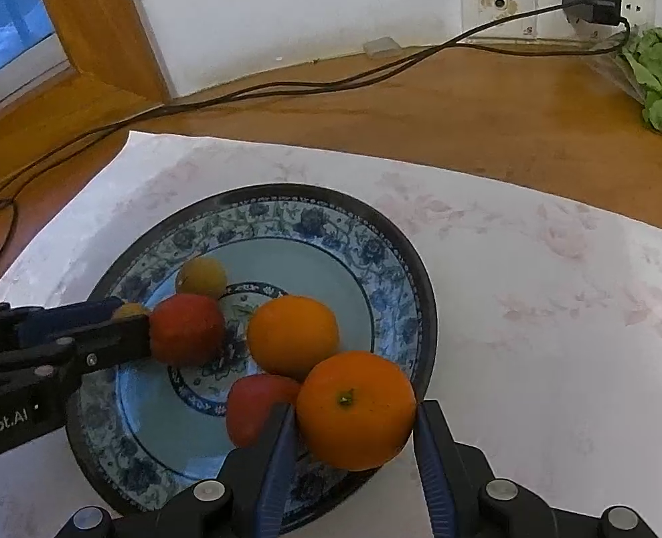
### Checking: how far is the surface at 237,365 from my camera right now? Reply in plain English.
The depth is 17.1cm.

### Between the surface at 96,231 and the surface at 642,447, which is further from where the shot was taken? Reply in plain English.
Looks like the surface at 96,231.

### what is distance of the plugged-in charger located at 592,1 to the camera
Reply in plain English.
Depth: 28.2cm.

